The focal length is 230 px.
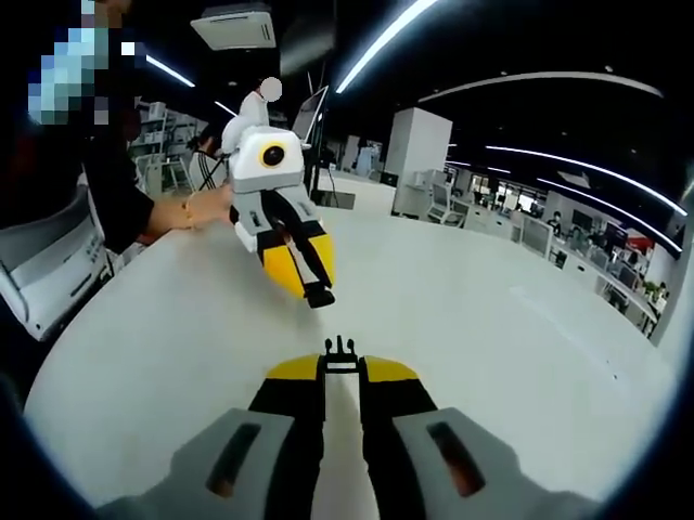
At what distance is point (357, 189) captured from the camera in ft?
6.728

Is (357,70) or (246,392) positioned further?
(357,70)

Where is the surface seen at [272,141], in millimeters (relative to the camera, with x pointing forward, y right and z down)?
(200, -73, -118)

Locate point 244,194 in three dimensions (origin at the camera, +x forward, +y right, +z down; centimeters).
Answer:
(22.9, -11.2, -7.1)

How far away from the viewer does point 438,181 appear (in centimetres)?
377.1

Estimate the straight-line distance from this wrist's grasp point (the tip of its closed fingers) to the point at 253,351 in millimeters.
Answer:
80

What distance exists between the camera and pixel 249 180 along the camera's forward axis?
21.8 cm

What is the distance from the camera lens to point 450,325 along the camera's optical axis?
21.6 centimetres

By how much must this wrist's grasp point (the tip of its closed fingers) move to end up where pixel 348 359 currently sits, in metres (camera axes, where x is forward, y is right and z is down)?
(0.002, -0.010, 0.006)

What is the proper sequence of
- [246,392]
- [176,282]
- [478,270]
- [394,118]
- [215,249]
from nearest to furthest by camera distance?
[246,392] → [176,282] → [215,249] → [478,270] → [394,118]

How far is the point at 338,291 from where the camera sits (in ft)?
0.795

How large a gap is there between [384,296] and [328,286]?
7.7 cm

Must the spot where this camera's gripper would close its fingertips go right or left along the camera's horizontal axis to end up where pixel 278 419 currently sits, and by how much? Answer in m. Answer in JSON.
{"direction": "left", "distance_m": 0.033}

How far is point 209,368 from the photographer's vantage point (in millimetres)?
119

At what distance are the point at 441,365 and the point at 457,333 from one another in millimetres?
57

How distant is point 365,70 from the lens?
3.100 m

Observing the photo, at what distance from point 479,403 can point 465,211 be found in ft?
10.632

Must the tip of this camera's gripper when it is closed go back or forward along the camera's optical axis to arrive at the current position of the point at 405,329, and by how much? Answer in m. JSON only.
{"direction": "forward", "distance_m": 0.073}

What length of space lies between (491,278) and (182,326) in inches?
18.27

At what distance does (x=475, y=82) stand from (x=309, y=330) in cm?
389.2

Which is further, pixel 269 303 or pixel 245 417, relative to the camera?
pixel 269 303

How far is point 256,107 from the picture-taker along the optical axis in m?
1.440

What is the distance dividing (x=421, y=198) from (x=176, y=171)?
4.804m

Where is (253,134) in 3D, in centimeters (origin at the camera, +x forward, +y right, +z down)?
(19.2, -9.3, -12.5)

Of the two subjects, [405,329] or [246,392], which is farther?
[405,329]

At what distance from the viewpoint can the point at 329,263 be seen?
8.25 inches

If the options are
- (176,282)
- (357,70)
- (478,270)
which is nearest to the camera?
(176,282)
